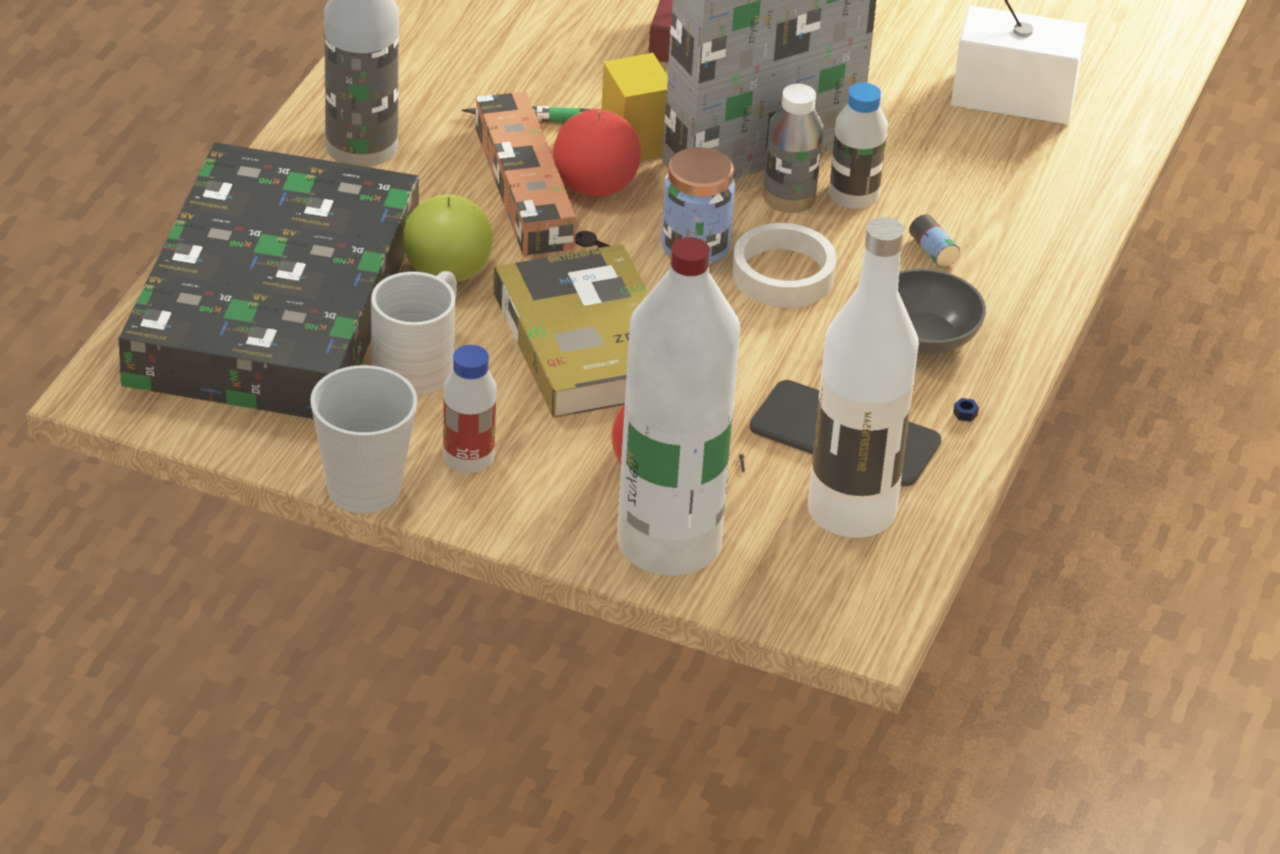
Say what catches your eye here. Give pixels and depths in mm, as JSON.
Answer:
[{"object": "bowl", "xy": [941, 309], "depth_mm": 3302}]

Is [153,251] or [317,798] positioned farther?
[153,251]

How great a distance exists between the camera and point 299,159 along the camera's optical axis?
3.343 m

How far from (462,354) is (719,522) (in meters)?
0.258

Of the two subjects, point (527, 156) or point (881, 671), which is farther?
point (527, 156)

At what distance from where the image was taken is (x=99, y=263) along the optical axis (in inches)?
176.59

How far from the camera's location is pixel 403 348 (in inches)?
124.14

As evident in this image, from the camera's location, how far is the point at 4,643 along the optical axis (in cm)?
398.5

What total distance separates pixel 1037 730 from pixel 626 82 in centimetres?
95.6

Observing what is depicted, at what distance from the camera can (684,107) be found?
3.382m

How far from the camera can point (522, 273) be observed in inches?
128.89

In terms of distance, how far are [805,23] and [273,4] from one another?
169.4 cm

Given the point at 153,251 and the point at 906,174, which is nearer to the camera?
the point at 906,174

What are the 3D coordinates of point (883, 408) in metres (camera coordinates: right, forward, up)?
(0.199, 2.986, 0.015)

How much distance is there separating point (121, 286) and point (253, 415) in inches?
52.74

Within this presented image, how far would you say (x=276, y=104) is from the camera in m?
4.749

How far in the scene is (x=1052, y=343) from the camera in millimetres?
3285

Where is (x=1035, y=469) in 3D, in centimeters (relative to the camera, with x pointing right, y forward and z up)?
(46.3, 428.3, -5.0)
